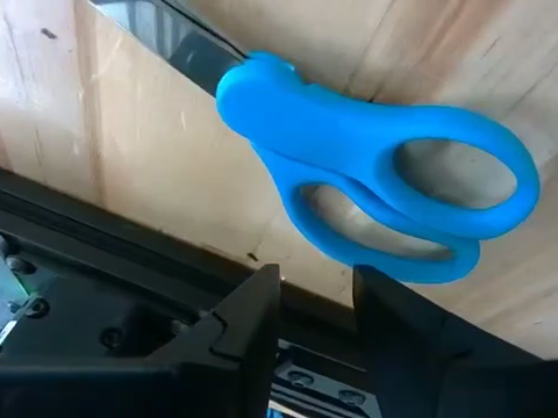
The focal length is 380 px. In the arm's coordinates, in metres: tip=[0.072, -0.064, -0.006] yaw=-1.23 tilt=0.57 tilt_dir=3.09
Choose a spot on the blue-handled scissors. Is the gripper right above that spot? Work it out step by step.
Blue-handled scissors: pixel (324, 137)
Going straight down, the gripper lands at: (326, 248)
Error right in the picture ≈ -0.002 m
Error up in the picture ≈ 0.051 m
Picture right, in the arm's axes = (cos(yaw), sin(yaw)) = (cos(-1.23), sin(-1.23)) = (0.334, -0.942)
Picture up, in the arm's axes = (-sin(yaw), cos(yaw)) = (0.942, 0.334)
Move = error right × picture right + error up × picture up = -0.002 × (0.334, -0.942) + 0.051 × (0.942, 0.334) = (0.047, 0.019) m
Target = tip + move = (0.072, -0.064) + (0.047, 0.019) = (0.119, -0.045) m
Length of the move = √(0.047² + 0.019²) = 0.051 m
Lined up (within 0.02 m)? 0.051 ≥ 0.02, so no
